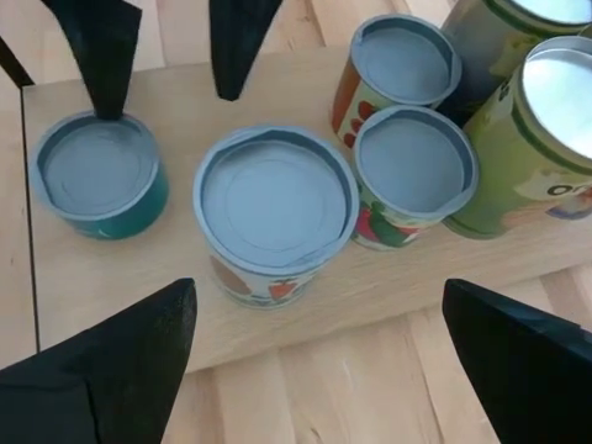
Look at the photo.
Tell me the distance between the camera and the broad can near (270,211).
15.6 cm
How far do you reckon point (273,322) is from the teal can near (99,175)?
11.8 cm
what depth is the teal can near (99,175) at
20.2 cm
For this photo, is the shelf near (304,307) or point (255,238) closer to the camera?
Point (255,238)
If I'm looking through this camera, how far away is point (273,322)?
21.4 cm
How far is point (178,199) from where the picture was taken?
23.4 cm
